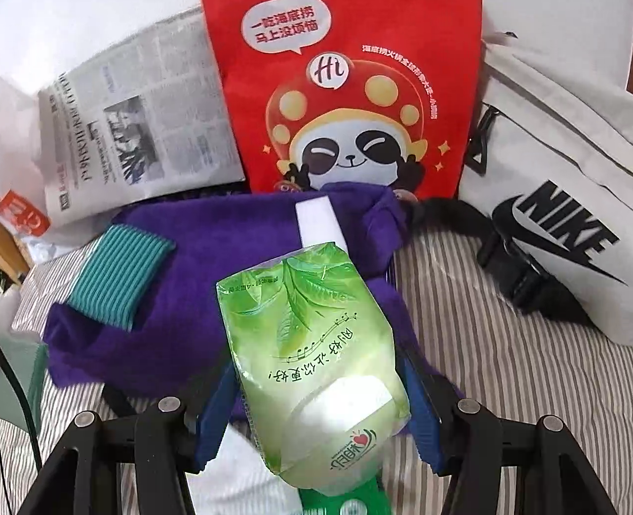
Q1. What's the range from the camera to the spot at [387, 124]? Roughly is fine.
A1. 25 centimeters.

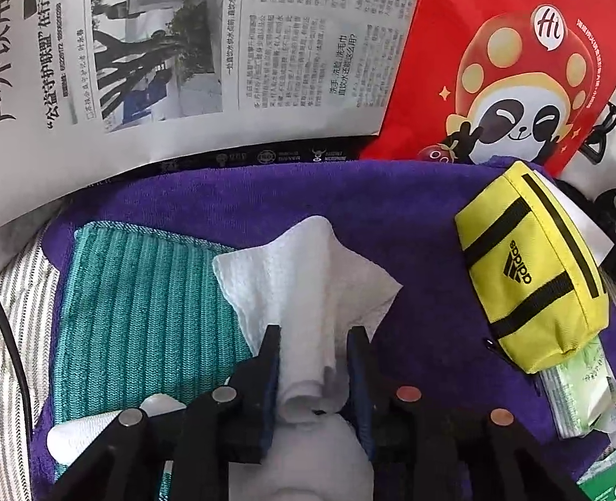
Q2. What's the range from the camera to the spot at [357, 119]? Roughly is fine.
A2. 17 centimeters.

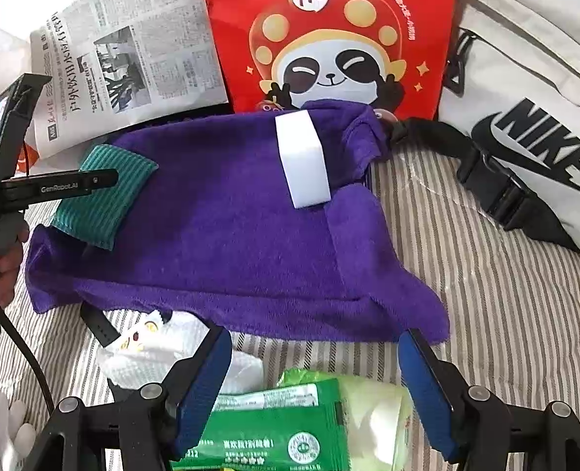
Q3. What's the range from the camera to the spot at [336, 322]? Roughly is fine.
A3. 17 centimeters.

